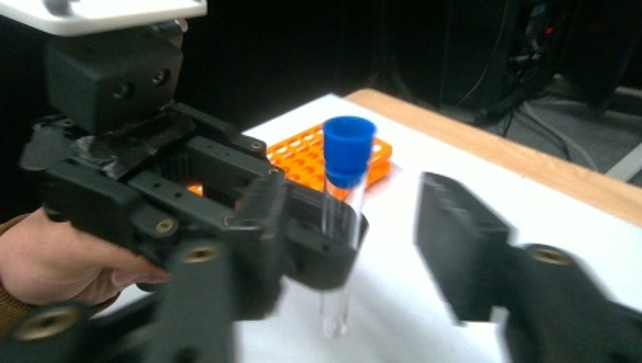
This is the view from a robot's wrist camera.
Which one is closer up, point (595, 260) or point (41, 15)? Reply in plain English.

The nearer one is point (41, 15).

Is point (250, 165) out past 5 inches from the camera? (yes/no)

yes

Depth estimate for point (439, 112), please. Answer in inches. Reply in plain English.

Looks like 65.1 inches.

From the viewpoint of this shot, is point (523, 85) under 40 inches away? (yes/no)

no

